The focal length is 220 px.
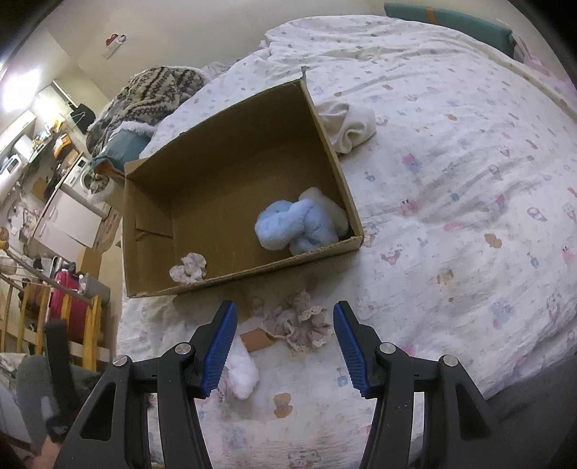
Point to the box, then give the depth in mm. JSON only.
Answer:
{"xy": [230, 172], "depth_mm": 319}

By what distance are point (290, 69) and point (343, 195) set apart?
706 mm

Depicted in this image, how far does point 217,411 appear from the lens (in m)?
0.198

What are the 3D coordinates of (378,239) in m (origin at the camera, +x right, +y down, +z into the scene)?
(0.105, -0.013, 0.241)

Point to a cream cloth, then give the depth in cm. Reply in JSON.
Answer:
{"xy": [346, 126], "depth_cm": 26.9}

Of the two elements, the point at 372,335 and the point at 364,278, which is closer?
the point at 372,335

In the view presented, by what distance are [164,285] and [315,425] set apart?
0.905ft

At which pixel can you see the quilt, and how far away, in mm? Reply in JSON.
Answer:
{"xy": [468, 180], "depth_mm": 203}

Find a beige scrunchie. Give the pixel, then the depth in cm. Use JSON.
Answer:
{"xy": [302, 323], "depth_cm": 21.2}

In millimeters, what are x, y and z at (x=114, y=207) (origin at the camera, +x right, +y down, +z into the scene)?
(-835, -208, 824)

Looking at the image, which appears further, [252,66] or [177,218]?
[252,66]

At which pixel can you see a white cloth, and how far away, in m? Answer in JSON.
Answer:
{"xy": [241, 367], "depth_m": 0.201}

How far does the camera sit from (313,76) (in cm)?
50.1

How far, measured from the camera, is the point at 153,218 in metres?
0.307

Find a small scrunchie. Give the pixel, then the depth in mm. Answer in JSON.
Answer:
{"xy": [189, 268], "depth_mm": 281}

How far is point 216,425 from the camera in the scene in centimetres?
18.4

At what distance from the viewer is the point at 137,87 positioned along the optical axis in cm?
60.2

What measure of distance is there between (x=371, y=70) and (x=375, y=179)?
0.468 m

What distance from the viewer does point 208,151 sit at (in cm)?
27.5

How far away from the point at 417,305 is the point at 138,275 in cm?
33.3

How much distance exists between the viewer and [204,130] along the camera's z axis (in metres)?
0.230

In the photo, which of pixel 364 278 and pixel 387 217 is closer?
pixel 364 278

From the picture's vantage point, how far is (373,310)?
0.628 feet
